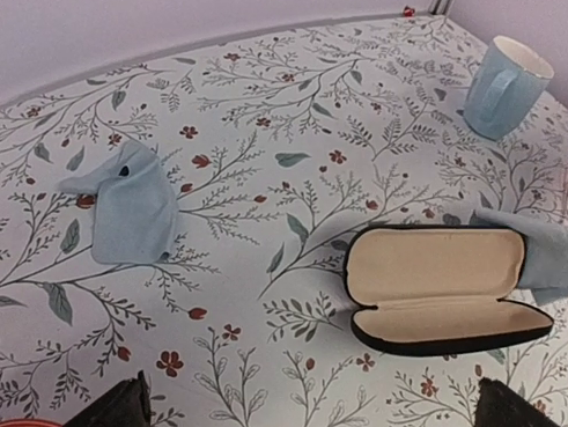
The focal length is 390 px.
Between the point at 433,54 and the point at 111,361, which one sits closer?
the point at 111,361

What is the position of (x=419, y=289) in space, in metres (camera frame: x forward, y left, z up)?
(0.281, -0.101, -0.058)

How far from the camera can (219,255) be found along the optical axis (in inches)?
11.25

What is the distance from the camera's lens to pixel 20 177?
11.67 inches

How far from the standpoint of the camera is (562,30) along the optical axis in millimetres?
527

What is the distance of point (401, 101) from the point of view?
447 millimetres

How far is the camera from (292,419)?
22.2 cm

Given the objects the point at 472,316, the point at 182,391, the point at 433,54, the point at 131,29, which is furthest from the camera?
the point at 433,54

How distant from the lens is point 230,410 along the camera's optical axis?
0.22 meters

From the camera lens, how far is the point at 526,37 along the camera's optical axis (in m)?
0.59

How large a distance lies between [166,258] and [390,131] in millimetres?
268

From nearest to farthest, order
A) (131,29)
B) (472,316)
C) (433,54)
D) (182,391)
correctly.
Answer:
(182,391) < (472,316) < (131,29) < (433,54)

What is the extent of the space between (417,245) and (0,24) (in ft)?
1.48

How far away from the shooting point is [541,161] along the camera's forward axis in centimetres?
43.3

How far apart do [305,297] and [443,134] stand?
0.882 ft

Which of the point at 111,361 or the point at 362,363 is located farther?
the point at 362,363

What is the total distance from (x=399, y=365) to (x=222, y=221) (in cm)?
16.9

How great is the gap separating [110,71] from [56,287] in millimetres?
265

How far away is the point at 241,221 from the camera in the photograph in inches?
12.10

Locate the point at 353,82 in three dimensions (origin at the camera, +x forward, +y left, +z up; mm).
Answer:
(453, -83, 158)

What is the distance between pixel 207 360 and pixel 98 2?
383 mm

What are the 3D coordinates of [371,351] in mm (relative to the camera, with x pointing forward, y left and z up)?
(257, -60, -96)

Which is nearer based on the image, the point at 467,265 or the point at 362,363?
the point at 362,363
